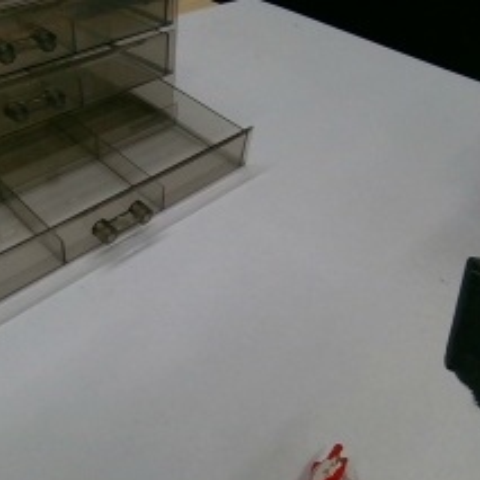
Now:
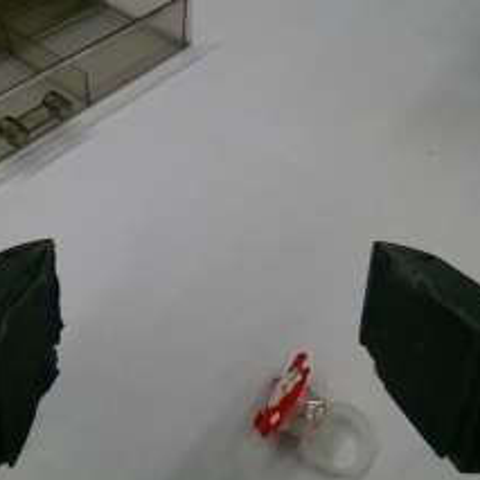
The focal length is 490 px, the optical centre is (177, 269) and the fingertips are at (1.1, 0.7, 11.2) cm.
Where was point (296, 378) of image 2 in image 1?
[336, 465]
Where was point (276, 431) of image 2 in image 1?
out of view
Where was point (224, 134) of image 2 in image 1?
[272, 247]
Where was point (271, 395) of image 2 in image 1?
[313, 476]
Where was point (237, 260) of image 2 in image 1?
[283, 359]
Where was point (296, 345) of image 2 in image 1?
[333, 437]
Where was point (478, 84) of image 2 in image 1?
out of view
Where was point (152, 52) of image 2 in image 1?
[213, 168]
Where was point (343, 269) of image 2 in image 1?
[370, 376]
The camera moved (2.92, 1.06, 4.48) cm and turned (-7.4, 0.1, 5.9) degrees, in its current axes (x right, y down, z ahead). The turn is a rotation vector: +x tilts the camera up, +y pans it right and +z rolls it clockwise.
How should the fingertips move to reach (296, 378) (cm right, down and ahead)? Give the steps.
In image 1: (336, 465)
Lens distortion: small
With the camera's turn undone = (336, 465) rotated by (7.4, -0.1, -5.9) degrees = (344, 379)
Shift in x = 344 - 296 = 48 px
Pixels from centre = 344 - 177 = 167 px
Depth = (focal length · move right - pixels from centre · move ahead) / shift = (490 · 2.92 - 167 · 4.48) / 48 = (1430.8 - 748.16) / 48 = 682.64 / 48 = 14.2 cm
Right of the camera = (x - centre x) · depth / focal length = (296 - 177) · 14.2 / 490 = 3.4 cm
Down from the camera = (y - centre y) · depth / focal length = (378 - 269) · 14.2 / 490 = 3.2 cm
Offset = (right, down, depth) - fingertips = (3.4, 3.2, 14.2) - (1.1, 0.7, 11.2) = (2.3, 2.5, 3.0) cm
Between the fingers? no
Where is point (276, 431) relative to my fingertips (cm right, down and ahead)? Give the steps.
In image 1: out of view, so can't triangulate
Depth ≈ 14.9 cm
Right of the camera = (x - centre x) · depth / focal length = (276 - 177) · 14.9 / 490 = 3.0 cm
Down from the camera = (y - centre y) · depth / focal length = (431 - 269) · 14.9 / 490 = 4.9 cm
Offset = (right, down, depth) - fingertips = (3.0, 4.9, 14.9) - (1.1, 0.7, 11.2) = (1.9, 4.2, 3.7) cm
Between the fingers? no
